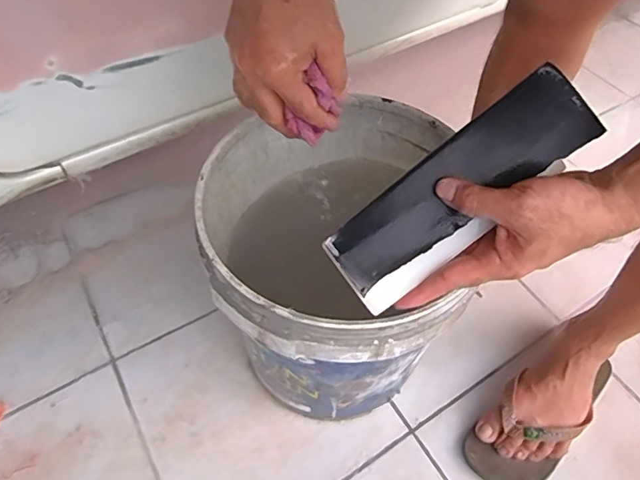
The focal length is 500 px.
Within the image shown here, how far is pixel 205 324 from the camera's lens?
2.571ft

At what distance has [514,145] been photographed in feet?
1.271

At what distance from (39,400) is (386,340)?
21.81 inches

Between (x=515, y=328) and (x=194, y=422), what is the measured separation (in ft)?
1.642

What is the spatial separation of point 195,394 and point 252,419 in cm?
8.8

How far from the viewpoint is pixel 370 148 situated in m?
0.637

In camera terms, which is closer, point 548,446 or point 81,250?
point 548,446

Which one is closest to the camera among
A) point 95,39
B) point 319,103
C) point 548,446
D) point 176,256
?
point 319,103

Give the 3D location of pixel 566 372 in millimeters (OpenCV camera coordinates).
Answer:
(332, 176, 663)

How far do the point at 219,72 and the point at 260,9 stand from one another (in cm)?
25.0

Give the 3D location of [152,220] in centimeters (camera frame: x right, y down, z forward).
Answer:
(-30.1, -3.7, 90.6)

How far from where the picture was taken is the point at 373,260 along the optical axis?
398 mm

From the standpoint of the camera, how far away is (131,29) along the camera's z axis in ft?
1.643

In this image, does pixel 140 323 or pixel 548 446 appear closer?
pixel 548 446

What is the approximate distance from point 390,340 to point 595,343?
0.378m

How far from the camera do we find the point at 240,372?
745 millimetres

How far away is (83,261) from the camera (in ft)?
2.846

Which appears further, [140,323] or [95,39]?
[140,323]

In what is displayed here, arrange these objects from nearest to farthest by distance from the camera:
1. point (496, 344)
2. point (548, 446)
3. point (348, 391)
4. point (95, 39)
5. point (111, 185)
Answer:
point (95, 39) < point (348, 391) < point (548, 446) < point (496, 344) < point (111, 185)

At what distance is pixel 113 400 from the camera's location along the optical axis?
2.385 ft

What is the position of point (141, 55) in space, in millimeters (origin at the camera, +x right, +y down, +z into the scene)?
(-188, -196, 522)

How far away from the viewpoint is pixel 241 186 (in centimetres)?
60.9

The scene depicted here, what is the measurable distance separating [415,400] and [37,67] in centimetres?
61.9
